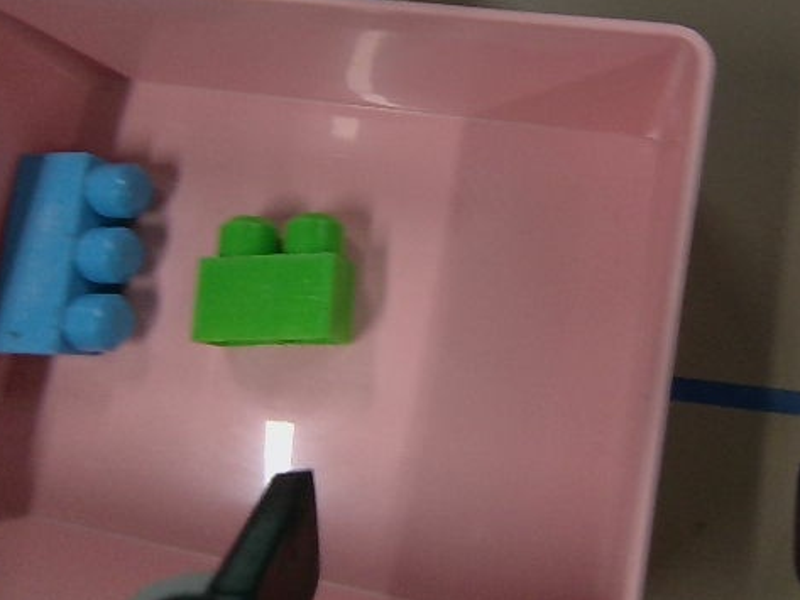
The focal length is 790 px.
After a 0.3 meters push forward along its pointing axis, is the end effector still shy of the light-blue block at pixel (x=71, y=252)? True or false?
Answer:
false
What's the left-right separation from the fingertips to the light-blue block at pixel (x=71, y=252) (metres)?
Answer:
left 0.209 meters
